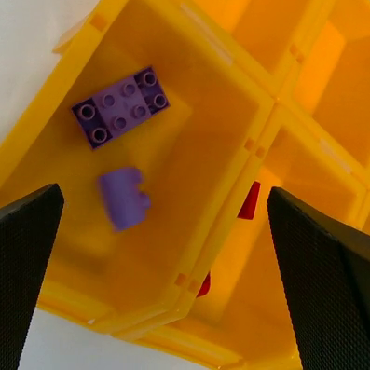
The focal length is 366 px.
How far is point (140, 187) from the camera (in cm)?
26.5
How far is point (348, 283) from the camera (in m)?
0.079
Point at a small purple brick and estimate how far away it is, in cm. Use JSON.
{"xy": [124, 199], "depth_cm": 23.8}
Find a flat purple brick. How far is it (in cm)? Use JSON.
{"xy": [120, 107], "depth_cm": 23.4}
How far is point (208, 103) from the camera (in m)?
0.252
